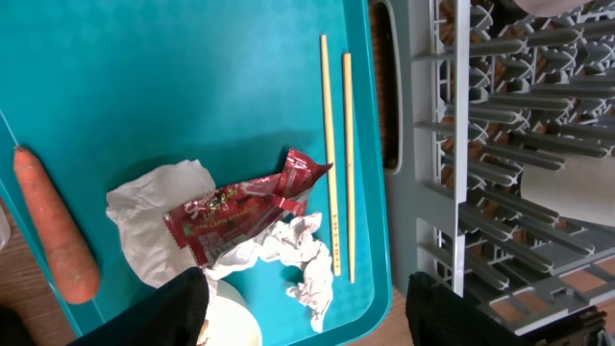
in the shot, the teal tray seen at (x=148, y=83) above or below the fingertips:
above
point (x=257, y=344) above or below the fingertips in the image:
below
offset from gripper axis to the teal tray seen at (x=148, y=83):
12.4 cm to the left; 2.9 cm up
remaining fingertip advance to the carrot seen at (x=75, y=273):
11.1 cm
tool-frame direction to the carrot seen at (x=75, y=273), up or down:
down
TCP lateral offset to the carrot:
18.1 cm to the left
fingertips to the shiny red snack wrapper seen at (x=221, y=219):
17.3 cm
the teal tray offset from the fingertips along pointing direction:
17.6 cm
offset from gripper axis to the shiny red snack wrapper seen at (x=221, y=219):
7.0 cm to the left; 7.3 cm down
